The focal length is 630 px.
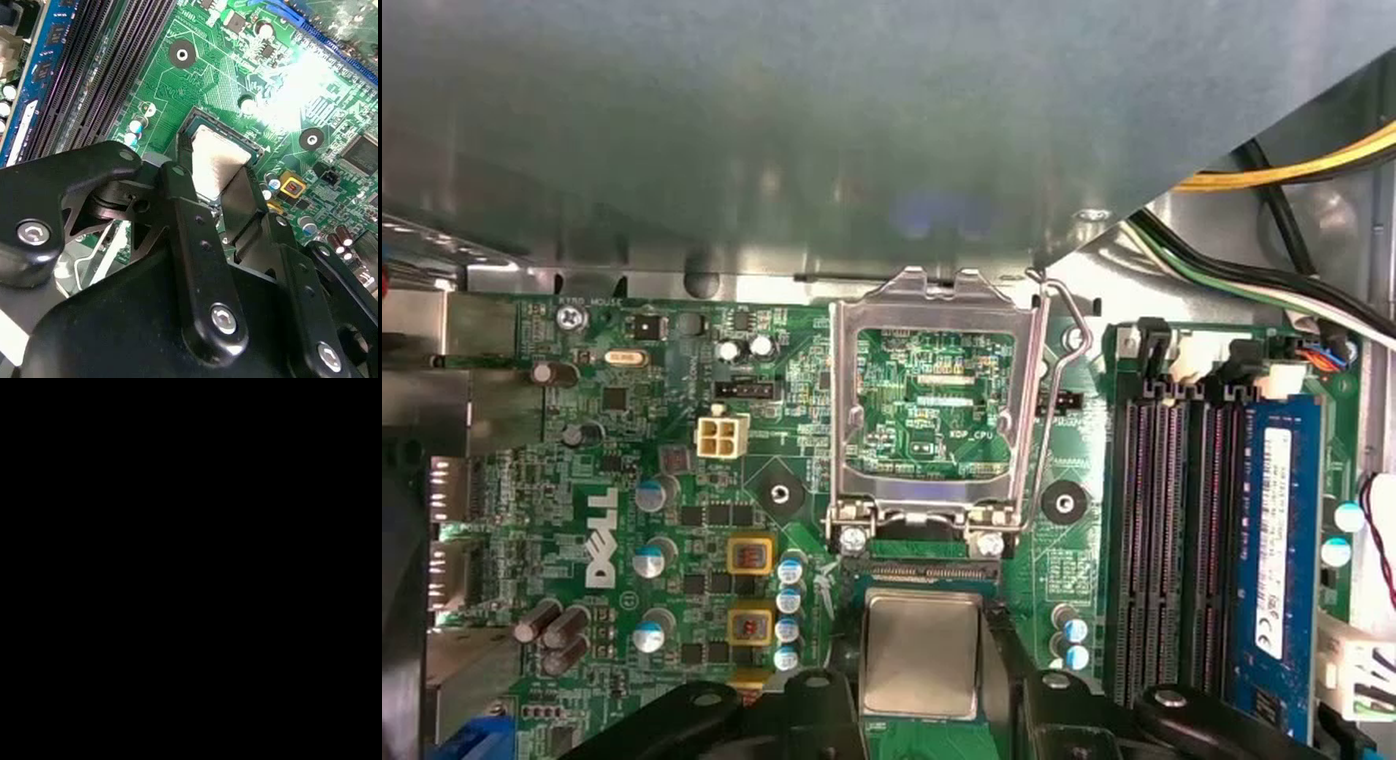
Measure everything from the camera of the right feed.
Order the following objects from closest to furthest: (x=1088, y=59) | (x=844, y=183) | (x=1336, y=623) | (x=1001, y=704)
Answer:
(x=1088, y=59), (x=844, y=183), (x=1001, y=704), (x=1336, y=623)

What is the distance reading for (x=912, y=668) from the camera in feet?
0.52

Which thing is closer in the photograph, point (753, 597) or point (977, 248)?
point (977, 248)

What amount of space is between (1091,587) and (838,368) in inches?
3.67

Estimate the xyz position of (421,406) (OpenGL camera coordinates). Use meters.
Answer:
(-0.099, -0.004, -0.131)

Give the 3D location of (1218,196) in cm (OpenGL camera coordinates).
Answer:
(9.5, 5.5, -18.0)

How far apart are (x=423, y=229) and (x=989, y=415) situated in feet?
0.45

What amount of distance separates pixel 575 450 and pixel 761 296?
6.4 centimetres

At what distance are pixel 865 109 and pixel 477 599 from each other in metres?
0.17

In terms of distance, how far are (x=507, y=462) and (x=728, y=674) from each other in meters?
0.08

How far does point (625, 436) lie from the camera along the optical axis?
0.17 metres

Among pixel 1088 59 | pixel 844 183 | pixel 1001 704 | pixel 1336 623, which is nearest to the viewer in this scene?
pixel 1088 59

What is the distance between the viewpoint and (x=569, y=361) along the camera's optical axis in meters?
0.16

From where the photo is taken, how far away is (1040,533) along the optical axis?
0.17 metres

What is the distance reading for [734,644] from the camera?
0.17m

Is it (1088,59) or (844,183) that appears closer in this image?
(1088,59)

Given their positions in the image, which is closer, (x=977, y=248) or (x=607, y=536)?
(x=977, y=248)

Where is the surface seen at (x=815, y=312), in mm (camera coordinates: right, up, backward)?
(-20, 20, -166)

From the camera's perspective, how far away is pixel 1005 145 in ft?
0.23

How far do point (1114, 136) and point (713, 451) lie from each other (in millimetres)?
121

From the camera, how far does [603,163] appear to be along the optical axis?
0.08m

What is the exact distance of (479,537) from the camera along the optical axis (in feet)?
0.54

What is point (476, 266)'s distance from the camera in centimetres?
17.0
